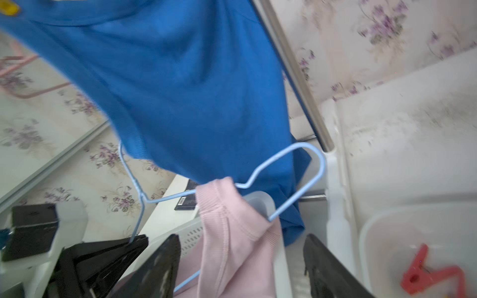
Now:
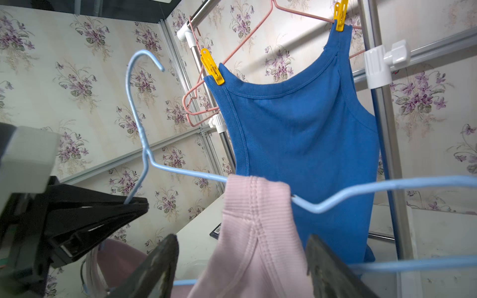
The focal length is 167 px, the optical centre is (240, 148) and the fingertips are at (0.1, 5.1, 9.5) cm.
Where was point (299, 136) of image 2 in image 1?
[185, 60]
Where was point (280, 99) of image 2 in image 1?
[133, 16]
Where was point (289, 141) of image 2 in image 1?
[174, 71]
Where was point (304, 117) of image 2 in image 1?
[176, 33]
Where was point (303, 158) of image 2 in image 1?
[202, 86]
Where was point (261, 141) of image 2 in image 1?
[132, 80]
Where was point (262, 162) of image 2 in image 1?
[145, 105]
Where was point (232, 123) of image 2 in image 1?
[71, 67]
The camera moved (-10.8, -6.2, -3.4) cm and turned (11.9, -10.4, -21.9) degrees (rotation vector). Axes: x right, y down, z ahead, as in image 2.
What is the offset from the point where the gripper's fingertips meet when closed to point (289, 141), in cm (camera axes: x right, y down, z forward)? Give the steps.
In image 1: (174, 71)
Lens distortion: small
Without the rotation = (174, 71) rotated by (-11.9, 10.4, 21.9) degrees = (233, 100)
Disparity in x = 233 − 289 = -56 px
Pixels from centre = 233 − 240 = -7 px
Depth = (focal length × move right − pixels from centre × move ahead) ÷ disparity = (167 × (-10.8) − (-7) × (-3.4)) ÷ (-56) = (-1803.6 − 23.8) ÷ (-56) = -1827.4 ÷ (-56) = 32.6 cm
Right of the camera ≈ 9.5 cm
Down from the camera ≈ -1.2 cm
Offset = (right, down, depth) − fingertips = (9.5, -1.2, 32.6) − (0.1, 5.1, 9.5) = (9.4, -6.3, 23.1) cm
Between the fingers? no
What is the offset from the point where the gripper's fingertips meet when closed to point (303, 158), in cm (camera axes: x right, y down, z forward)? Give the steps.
In image 1: (202, 86)
Lens distortion: small
Without the rotation = (202, 86) rotated by (-11.9, 10.4, 21.9) degrees = (251, 120)
Disparity in x = 251 − 303 = -52 px
Pixels from centre = 251 − 240 = 11 px
Depth = (focal length × move right − pixels from centre × move ahead) ÷ disparity = (167 × (-10.8) − 11 × (-3.4)) ÷ (-52) = (-1803.6 − (-37.4)) ÷ (-52) = -1766.2 ÷ (-52) = 34.0 cm
Right of the camera ≈ 13.0 cm
Down from the camera ≈ 1.9 cm
Offset = (right, down, depth) − fingertips = (13.0, 1.9, 34.0) − (0.1, 5.1, 9.5) = (12.9, -3.2, 24.5) cm
Between the fingers? no
